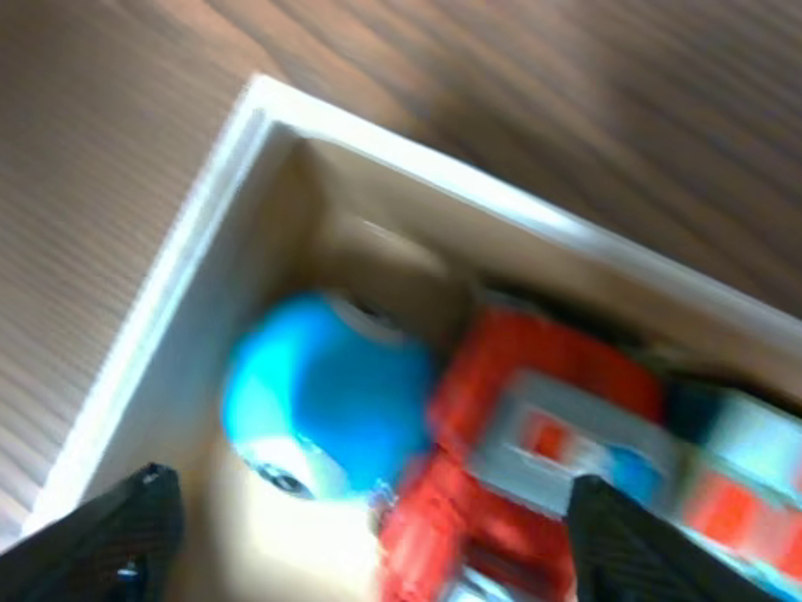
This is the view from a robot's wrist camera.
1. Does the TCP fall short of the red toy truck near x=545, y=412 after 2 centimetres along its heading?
yes
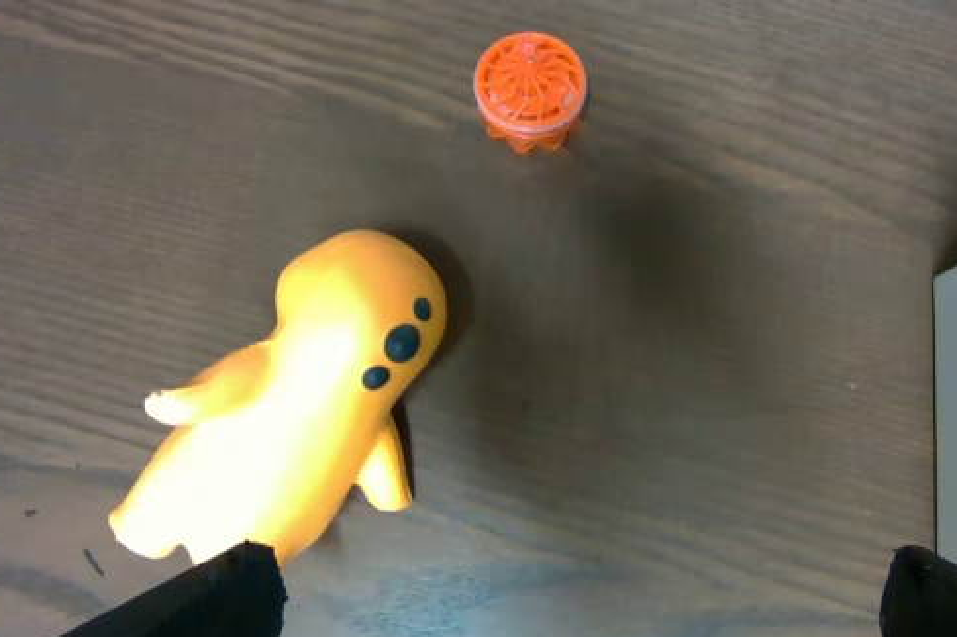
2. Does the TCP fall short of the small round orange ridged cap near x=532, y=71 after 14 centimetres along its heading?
yes
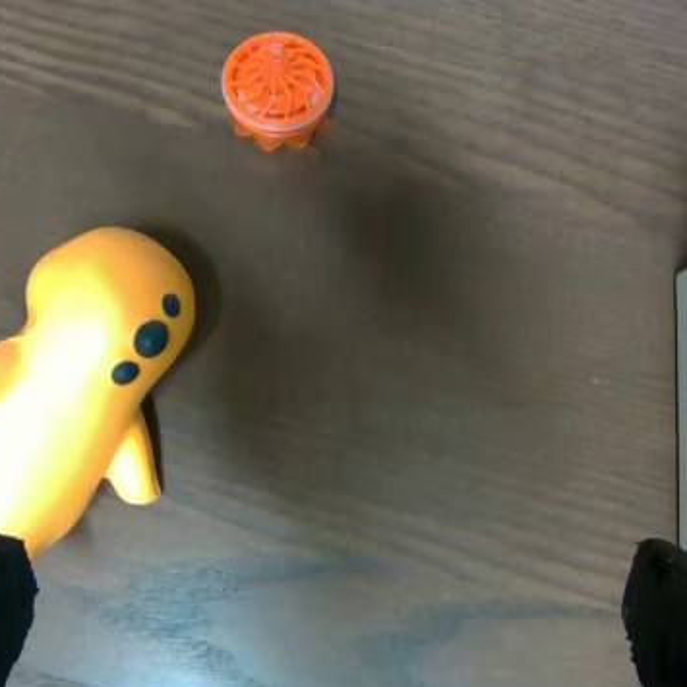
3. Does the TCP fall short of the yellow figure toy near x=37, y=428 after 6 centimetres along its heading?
yes
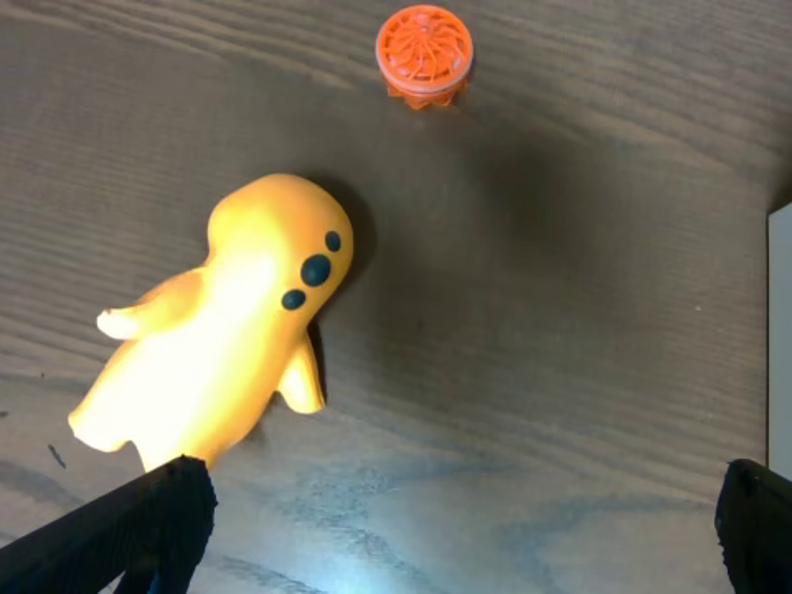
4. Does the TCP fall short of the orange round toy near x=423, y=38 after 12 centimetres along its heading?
yes
